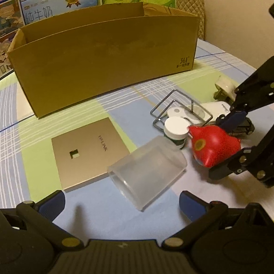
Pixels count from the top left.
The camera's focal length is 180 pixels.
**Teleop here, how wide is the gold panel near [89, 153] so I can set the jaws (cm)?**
9 centimeters

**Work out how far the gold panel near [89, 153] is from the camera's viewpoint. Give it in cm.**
21 centimeters

